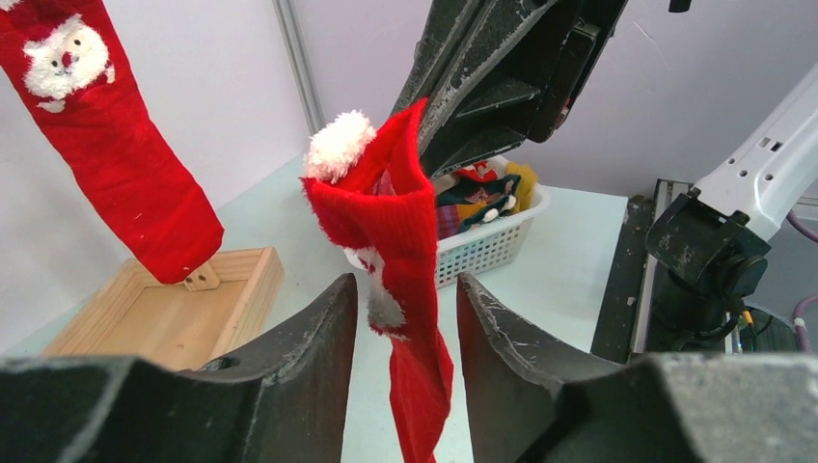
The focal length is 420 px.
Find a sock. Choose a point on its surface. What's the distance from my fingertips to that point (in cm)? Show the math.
Where the fingertips would meet: pixel (406, 282), depth: about 14.9 cm
Sock: pixel (64, 60), depth: about 25.2 cm
Forward = object depth - fingertip depth = 25.2 - 14.9 = 10.3 cm
Right of the fingertips: about -21.1 cm
Down from the fingertips: about -12.4 cm
Distance = sqrt(forward^2 + right^2 + down^2) = sqrt(10.3^2 + (-21.1)^2 + (-12.4)^2) = 26.6 cm
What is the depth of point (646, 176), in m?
0.704
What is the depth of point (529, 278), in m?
0.552
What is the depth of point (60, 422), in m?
0.031
